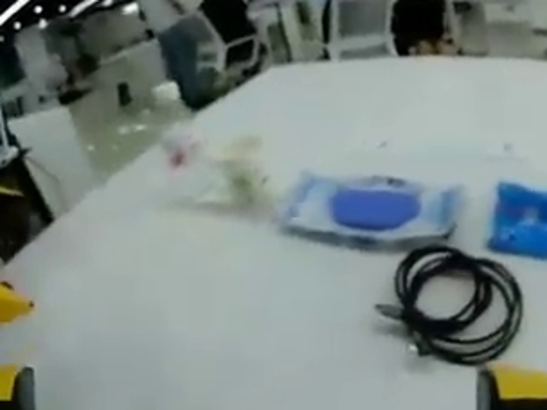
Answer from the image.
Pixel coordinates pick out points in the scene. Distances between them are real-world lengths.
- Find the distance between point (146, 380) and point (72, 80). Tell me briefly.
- Between point (146, 380) and point (72, 80), the distance is 225.9 inches.
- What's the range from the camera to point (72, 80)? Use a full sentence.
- The distance from the camera to point (72, 80) comes out to 191.6 inches.
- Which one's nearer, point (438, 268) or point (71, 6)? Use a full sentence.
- Of point (71, 6) and point (438, 268), the one nearer the lens is point (438, 268).
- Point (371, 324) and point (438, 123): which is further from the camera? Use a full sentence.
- Depth comparison of point (371, 324) and point (438, 123): the farther is point (438, 123).
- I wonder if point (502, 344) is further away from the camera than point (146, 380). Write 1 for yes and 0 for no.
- 0
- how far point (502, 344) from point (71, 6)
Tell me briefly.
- The distance of point (502, 344) from point (71, 6) is about 236.7 inches.
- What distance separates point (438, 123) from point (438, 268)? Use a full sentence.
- The segment joining point (438, 123) and point (438, 268) has a length of 14.3 inches.
